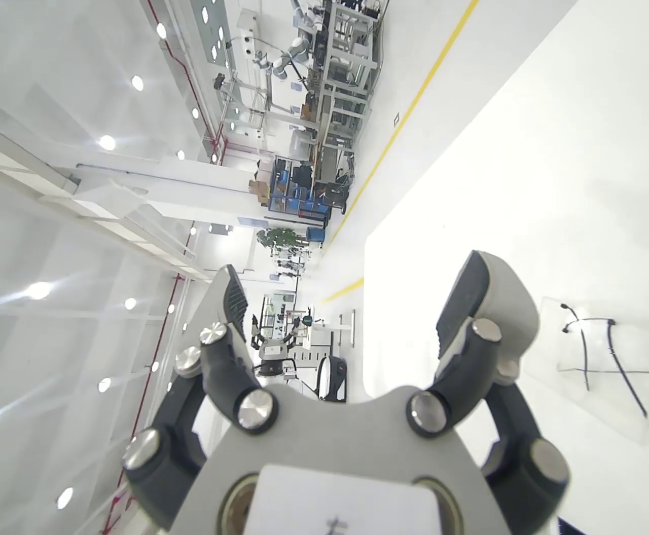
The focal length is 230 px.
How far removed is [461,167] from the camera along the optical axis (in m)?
0.463

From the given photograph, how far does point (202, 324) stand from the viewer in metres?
0.087

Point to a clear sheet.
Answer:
(552, 329)

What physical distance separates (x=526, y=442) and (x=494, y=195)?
402mm

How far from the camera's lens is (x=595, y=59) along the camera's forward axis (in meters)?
0.262

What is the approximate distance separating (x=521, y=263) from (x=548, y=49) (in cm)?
30.3

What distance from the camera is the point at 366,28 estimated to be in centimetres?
348.1

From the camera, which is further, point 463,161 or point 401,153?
point 401,153

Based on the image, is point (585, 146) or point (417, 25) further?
point (417, 25)

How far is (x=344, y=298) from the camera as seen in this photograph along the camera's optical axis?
371.9 centimetres

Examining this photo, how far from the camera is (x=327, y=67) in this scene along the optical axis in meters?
3.236

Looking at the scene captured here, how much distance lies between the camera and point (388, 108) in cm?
285.1

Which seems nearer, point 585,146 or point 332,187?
point 585,146

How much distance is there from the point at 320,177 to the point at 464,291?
465.0 cm

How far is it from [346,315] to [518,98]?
3358 millimetres

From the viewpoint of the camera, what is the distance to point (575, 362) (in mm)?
252

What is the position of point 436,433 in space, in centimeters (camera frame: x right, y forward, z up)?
(2.2, 5.3, -4.3)

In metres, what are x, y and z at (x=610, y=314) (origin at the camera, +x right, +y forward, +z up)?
(0.271, 0.229, -0.066)
